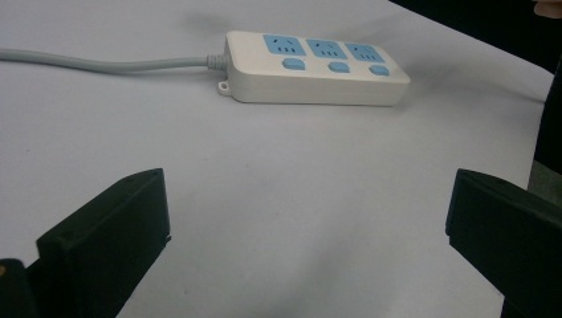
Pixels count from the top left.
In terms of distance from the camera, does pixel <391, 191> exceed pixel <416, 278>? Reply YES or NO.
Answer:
YES.
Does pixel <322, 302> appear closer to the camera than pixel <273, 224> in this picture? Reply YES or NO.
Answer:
YES.
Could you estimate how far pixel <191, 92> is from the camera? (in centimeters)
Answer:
Maybe 23.4 cm.
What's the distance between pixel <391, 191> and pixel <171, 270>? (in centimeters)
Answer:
That's roughly 15.1 cm.
